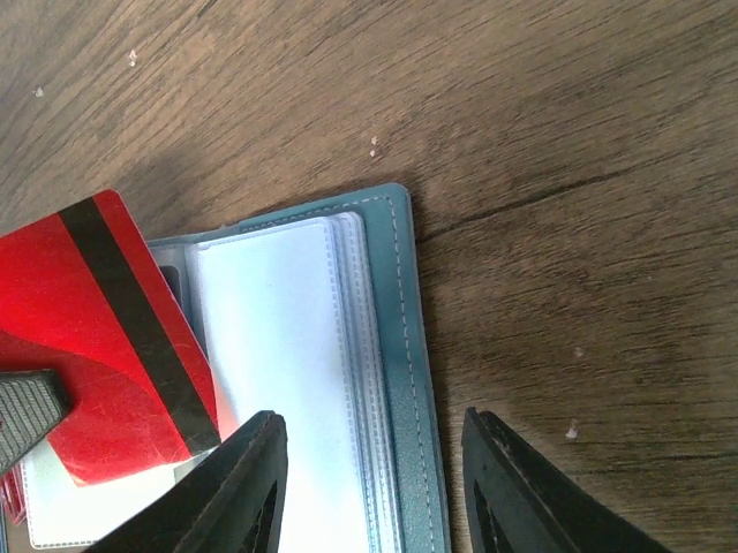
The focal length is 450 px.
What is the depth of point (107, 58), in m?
0.184
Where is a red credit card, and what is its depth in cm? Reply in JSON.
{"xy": [90, 311], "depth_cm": 13.3}
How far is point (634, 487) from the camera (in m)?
0.092
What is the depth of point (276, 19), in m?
0.137
